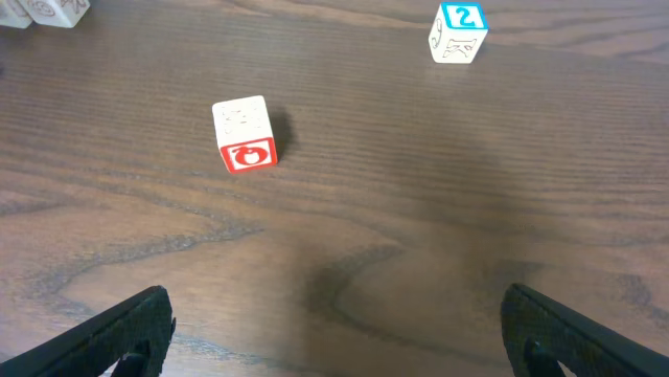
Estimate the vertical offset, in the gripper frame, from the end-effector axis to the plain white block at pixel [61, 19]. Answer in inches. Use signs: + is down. -3.2
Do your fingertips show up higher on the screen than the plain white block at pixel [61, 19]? no
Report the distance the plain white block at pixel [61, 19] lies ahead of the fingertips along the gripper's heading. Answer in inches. 8.1
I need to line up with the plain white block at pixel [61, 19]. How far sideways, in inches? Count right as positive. -7.9
